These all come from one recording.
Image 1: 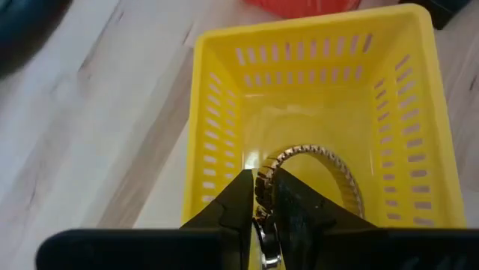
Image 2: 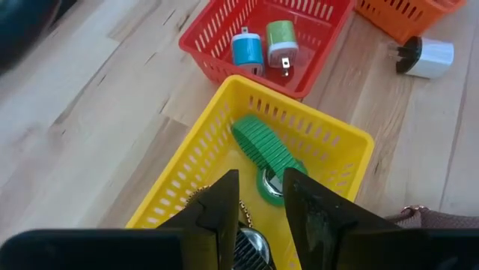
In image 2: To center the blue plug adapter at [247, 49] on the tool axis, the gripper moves 0 centimeters left and 5 centimeters up.
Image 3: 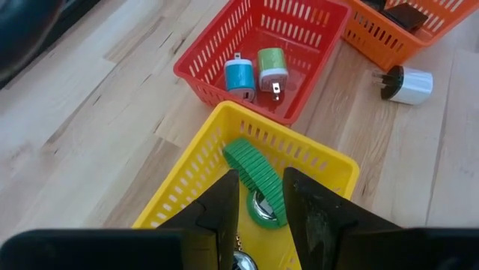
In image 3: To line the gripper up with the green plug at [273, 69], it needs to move 2 centimeters right.
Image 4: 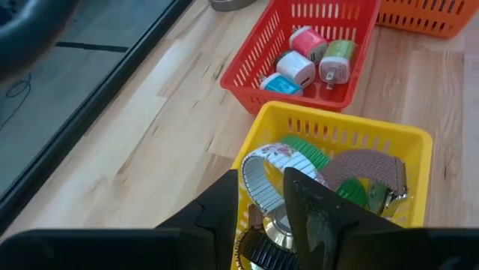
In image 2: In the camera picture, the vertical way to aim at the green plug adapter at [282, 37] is up.
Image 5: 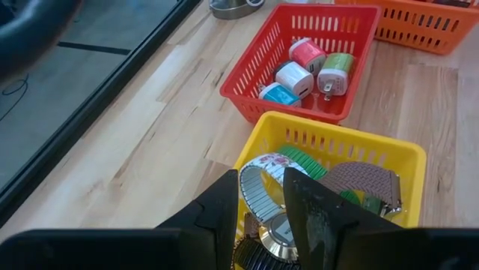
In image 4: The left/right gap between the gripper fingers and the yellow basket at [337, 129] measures 6 centimeters right.
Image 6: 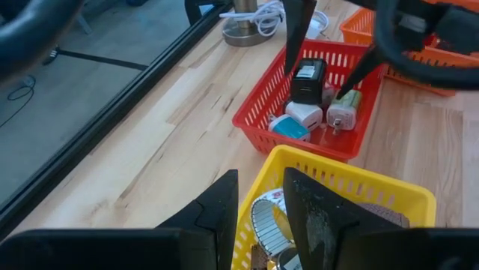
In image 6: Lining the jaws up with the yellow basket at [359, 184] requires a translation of 8 centimeters right and 4 centimeters down.
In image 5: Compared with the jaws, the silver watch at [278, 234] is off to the right.
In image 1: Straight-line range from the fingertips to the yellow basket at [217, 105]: 6 centimeters.
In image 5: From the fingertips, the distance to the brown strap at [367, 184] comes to 7 centimeters.
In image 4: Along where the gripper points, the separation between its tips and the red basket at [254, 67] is 17 centimeters.
